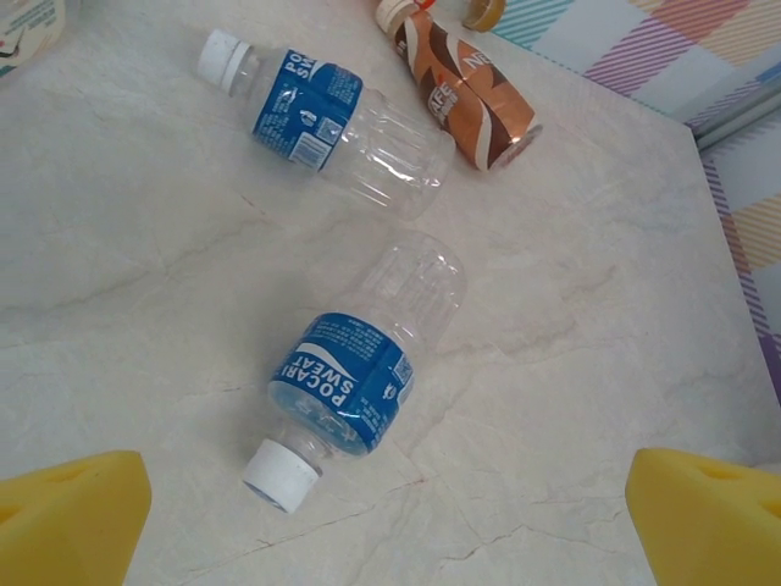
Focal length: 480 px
Give three numbers, x, y, z, in centimetres: the position of the blue-labelled bottle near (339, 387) relative to the camera, with axes x right, y down, z forward.
Answer: [-2.0, 4.2, 21.7]
In the camera's frame, with x right, y down, z forward, what is the (x, y, z) position of the blue label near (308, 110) in centimetres?
Answer: [-4.3, -10.4, 27.1]
